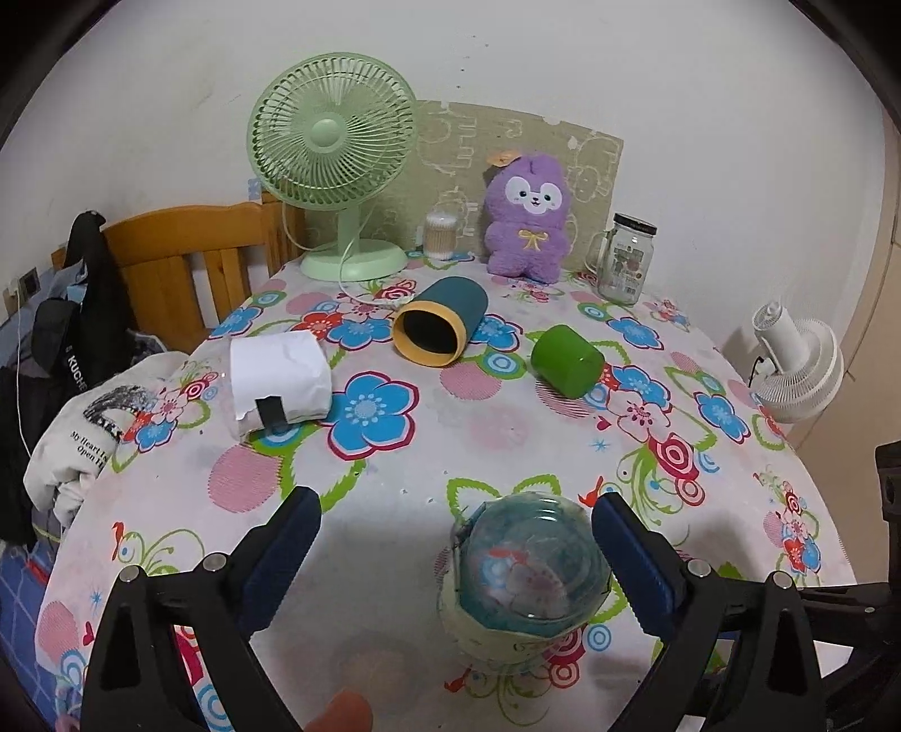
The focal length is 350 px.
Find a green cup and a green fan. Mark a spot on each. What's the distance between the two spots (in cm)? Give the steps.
Green cup: at (567, 362), depth ≈ 27.3 cm
Green fan: at (333, 128), depth ≈ 29.0 cm
Difference in the image plane ≈ 35.9 cm
Depth difference = 29.0 − 27.3 = 1.7 cm
Total distance = √(difference in the image plane² + depth difference²) = √(35.9² + 1.7²) = 35.9 cm
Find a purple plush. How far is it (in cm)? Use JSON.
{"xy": [527, 199], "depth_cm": 46.6}
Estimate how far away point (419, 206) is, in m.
0.550
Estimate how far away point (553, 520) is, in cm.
12.3
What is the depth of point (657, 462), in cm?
24.4
